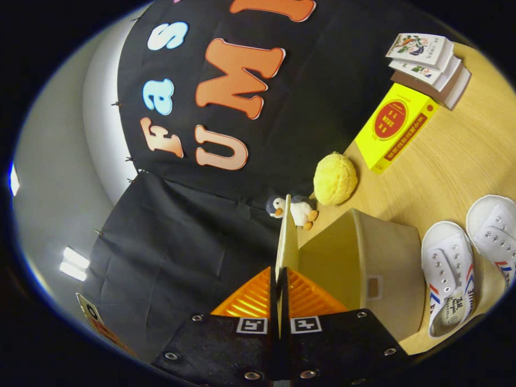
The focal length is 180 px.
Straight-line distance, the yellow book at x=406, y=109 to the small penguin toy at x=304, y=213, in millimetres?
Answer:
565
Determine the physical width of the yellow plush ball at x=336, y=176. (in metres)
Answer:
0.129
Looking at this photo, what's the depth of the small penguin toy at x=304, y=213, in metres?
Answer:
0.733
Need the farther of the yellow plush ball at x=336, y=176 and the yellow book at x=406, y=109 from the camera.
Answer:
yellow plush ball
